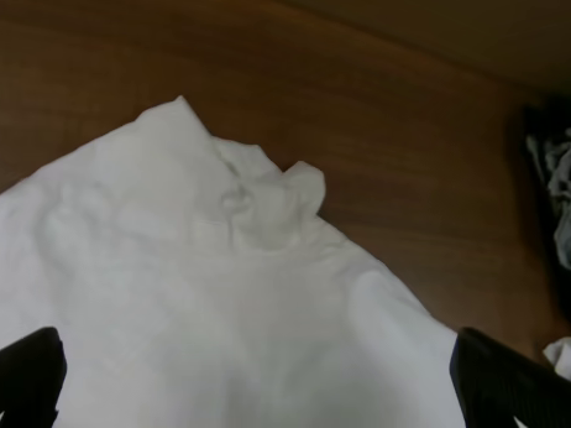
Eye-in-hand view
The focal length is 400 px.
### From the fingertips, how far forward (along the gripper axis) is the white cloth at (237,323)? Report lengths in centimeters. Digits only.
16.6

### sideways offset the white cloth at (237,323) vs gripper
Report lengths in centimeters.
left by 1.8

